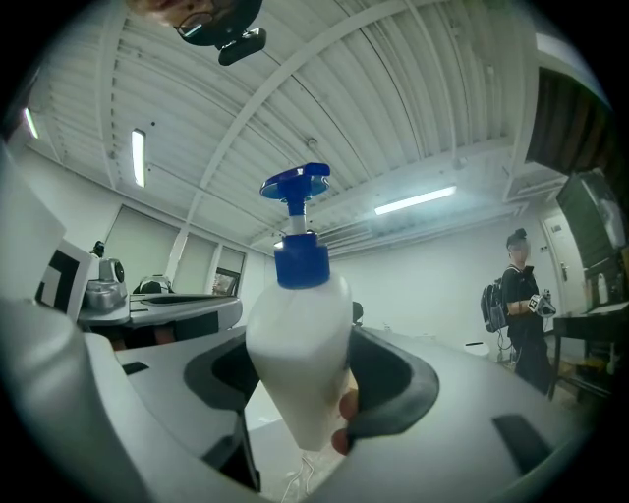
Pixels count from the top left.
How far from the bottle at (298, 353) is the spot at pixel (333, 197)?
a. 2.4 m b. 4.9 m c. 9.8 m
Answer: a
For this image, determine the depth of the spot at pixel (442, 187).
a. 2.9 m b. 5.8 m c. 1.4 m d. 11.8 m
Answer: c
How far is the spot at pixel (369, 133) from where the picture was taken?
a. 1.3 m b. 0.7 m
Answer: a
